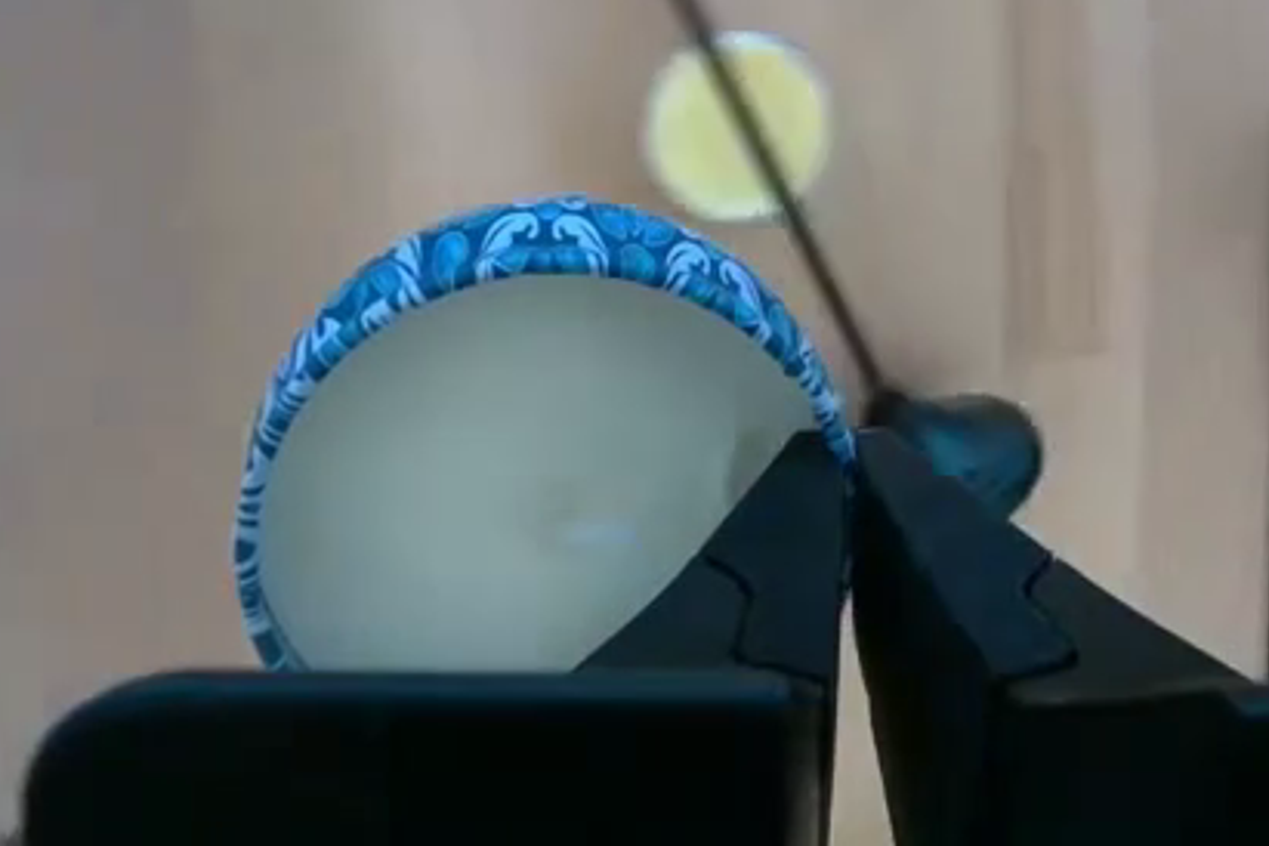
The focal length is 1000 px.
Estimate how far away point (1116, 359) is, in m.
0.322
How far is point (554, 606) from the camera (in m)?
0.107
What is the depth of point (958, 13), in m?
0.303
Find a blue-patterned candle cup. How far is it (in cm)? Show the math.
Pixel: (554, 381)
Edge pixels: (249, 629), (738, 264)
Size in the image = √((738 − 249)² + (629 − 264)²) = 610 px
Physical size ≈ 6.2 cm
Distance from the camera = focal length × physical size ÷ size in the image = 1000 × 6.2 ÷ 610 = 10.2 cm
